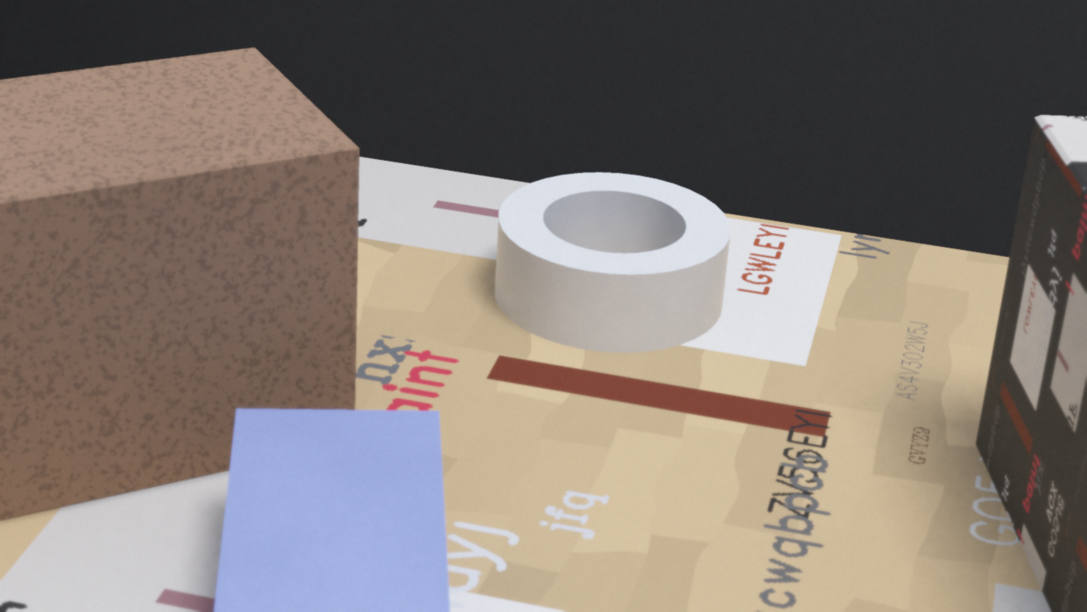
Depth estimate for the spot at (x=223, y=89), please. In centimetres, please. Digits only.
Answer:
40.0
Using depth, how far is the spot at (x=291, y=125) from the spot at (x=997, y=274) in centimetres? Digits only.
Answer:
19.0
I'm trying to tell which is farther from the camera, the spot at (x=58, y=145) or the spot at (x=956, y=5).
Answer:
spot at (x=956, y=5)
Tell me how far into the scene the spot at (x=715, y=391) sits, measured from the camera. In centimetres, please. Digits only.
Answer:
43.8
